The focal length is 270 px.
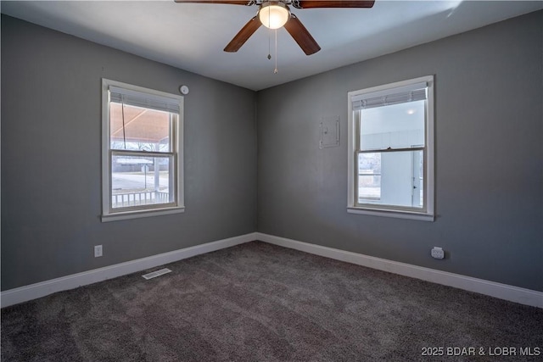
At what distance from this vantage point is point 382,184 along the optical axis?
343cm

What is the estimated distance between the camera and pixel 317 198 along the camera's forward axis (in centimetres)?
396

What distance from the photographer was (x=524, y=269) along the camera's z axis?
97.0 inches

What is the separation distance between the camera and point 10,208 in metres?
2.44

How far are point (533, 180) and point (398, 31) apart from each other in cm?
188

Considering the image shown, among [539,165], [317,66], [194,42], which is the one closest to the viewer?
[539,165]

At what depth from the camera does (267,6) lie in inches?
69.8

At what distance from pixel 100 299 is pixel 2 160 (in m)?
1.53

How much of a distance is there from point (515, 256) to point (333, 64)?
114 inches

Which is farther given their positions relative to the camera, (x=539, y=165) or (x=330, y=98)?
(x=330, y=98)

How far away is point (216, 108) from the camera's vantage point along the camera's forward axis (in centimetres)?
415

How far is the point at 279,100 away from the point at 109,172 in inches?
106

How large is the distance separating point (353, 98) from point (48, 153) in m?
3.48

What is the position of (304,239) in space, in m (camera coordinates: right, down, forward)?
(0.50, 0.90, 4.12)

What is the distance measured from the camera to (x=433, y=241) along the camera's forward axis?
2939mm

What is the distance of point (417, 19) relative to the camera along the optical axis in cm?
253

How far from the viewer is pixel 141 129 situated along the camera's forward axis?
3.37 meters

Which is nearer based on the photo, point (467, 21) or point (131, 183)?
point (467, 21)

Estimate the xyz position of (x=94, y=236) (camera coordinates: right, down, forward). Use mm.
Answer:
(-1935, 603, 2934)

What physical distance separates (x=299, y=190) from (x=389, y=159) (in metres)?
1.39

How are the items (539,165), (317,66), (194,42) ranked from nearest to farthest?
(539,165)
(194,42)
(317,66)

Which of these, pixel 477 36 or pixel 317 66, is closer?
pixel 477 36

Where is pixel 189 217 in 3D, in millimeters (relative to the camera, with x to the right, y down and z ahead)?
(-1166, 520, 3820)
